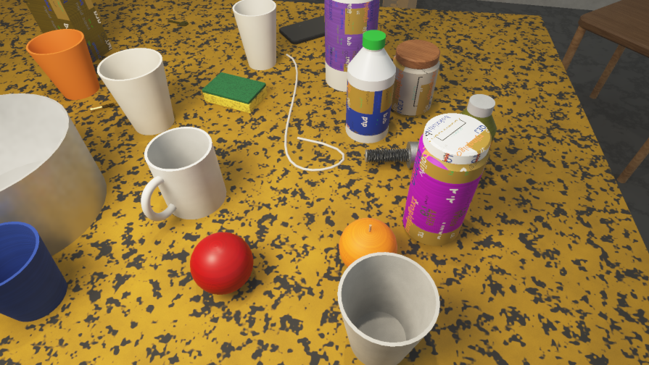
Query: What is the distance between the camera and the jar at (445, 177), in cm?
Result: 39.0
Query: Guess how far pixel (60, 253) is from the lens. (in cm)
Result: 48.2
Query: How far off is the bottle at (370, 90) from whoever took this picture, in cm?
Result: 54.0
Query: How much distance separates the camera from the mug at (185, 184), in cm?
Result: 46.7
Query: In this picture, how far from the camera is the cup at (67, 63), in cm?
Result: 64.4
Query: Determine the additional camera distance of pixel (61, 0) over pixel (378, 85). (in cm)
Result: 15.8
